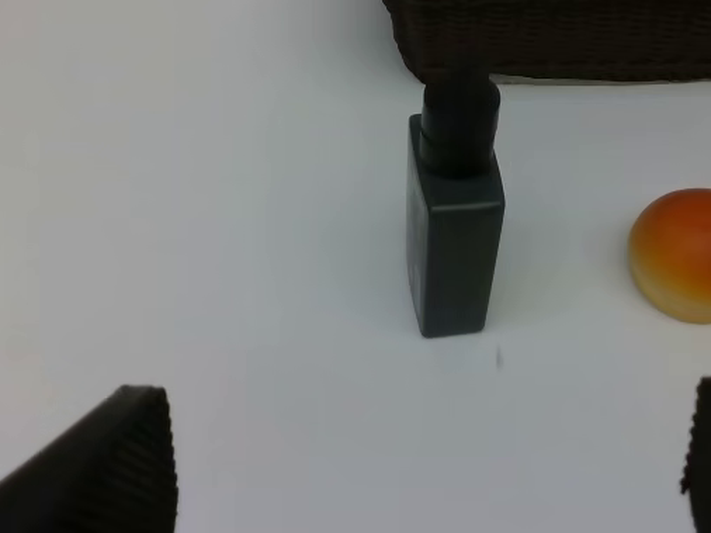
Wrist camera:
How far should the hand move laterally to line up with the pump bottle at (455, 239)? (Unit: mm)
19 millimetres right
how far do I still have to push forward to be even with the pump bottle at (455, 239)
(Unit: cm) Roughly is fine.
22 centimetres
